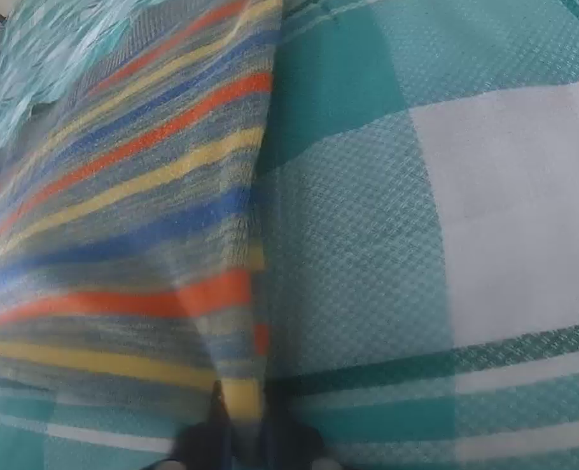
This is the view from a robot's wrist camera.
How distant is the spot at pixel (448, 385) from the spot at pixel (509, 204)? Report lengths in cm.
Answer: about 4.4 centimetres
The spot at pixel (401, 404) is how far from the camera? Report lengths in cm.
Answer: about 7.4 centimetres
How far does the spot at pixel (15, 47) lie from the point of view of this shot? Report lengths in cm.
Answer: about 107.2 centimetres
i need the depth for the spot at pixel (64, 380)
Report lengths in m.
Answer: about 0.123 metres
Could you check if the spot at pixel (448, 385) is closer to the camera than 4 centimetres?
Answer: no
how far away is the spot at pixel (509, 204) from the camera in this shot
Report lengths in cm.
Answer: about 8.2 centimetres
